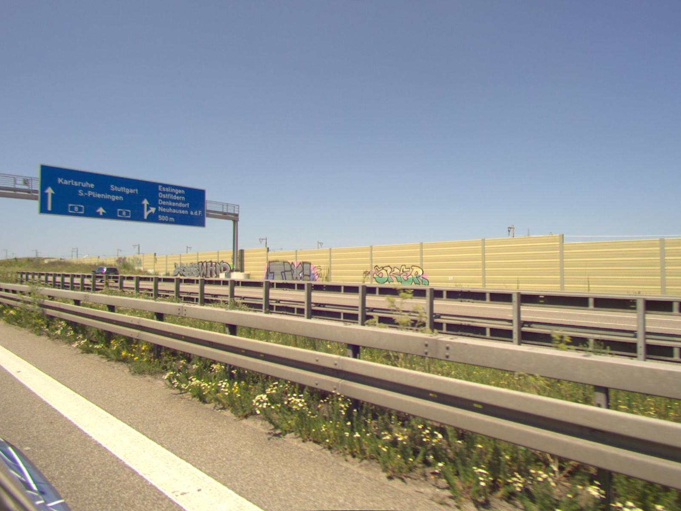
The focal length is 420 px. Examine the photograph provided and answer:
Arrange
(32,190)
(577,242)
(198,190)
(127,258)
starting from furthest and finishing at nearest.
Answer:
(127,258), (198,190), (32,190), (577,242)

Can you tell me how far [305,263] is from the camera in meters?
41.5

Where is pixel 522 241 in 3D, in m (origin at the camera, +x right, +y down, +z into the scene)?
(11.67, -0.86, 26.67)

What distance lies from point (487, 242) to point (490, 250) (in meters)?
0.57

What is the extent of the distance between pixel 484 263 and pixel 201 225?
29.7 meters

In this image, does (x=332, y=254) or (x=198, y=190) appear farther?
(x=198, y=190)

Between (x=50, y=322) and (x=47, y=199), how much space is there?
2982 centimetres

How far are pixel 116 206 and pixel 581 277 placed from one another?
124 ft

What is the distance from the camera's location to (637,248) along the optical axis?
73.4ft

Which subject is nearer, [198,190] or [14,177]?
[14,177]

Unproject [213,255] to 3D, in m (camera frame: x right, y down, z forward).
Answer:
(-15.88, 0.04, 53.84)

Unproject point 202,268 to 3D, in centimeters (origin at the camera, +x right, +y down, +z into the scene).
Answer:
(-1764, 156, 5546)

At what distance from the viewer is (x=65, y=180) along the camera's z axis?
3651cm

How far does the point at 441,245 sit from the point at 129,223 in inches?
1123

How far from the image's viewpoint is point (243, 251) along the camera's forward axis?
49262 mm

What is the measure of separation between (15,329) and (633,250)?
87.3 ft

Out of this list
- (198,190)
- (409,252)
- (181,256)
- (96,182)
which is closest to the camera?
(409,252)

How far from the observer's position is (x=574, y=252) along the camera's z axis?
24568 mm

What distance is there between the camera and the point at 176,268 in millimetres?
60951

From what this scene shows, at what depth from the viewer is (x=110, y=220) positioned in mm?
38913

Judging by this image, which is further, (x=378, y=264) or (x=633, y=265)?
(x=378, y=264)

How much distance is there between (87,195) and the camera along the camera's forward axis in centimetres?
3763

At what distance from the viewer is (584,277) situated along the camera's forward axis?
2413 cm
